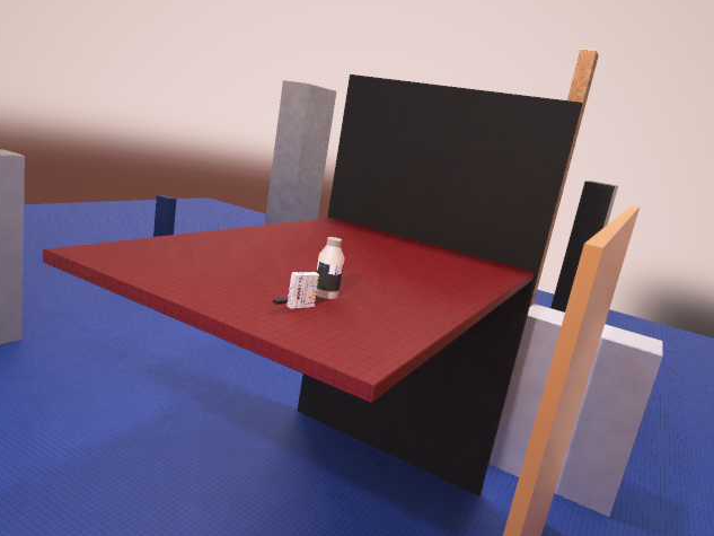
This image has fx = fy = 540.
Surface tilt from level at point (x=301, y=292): 90°
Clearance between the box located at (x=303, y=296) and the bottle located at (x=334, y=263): 6.0 centimeters
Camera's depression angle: 14°
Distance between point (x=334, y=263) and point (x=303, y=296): 11.0 centimeters
